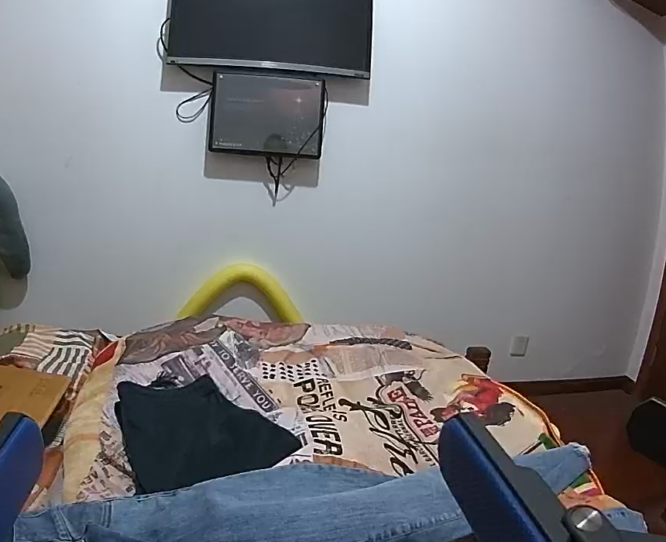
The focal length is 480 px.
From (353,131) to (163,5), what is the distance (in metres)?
0.84

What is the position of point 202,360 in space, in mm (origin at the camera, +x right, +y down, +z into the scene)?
(-253, 175, 897)

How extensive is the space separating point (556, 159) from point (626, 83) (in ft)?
2.16

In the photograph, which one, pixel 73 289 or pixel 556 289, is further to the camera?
pixel 556 289

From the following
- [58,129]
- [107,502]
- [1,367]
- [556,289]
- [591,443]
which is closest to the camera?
[107,502]

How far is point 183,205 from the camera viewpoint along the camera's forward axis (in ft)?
5.37

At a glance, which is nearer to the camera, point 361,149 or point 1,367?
point 1,367

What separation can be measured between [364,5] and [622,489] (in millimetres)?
2013

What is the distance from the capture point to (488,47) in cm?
173.3

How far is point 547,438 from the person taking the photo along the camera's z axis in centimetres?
71.2

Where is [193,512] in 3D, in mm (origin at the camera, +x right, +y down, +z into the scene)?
(-140, 261, 450)

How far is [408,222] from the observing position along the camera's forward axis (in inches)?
71.67

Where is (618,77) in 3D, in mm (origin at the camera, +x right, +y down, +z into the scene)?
(1448, -925, 1891)

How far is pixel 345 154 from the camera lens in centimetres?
171.4

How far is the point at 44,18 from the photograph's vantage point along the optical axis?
1.36m

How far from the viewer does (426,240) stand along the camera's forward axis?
1.85m

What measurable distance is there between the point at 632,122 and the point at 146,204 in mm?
2277

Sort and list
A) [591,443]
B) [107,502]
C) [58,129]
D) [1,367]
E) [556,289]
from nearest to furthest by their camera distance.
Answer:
[107,502], [1,367], [58,129], [591,443], [556,289]

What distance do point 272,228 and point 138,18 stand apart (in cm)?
93.7

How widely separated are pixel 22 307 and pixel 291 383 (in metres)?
1.33

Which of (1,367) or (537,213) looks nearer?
(1,367)

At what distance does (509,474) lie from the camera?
0.299ft

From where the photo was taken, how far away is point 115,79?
148.5 cm
